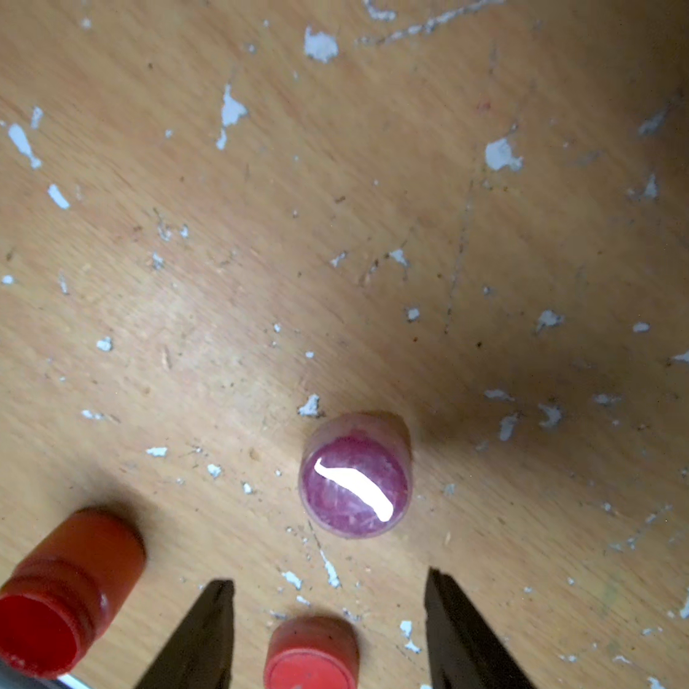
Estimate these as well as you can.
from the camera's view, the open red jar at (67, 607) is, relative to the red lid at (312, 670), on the left.
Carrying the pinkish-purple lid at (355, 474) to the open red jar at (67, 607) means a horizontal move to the left in the frame.
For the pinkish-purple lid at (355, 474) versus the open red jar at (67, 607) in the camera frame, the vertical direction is up.
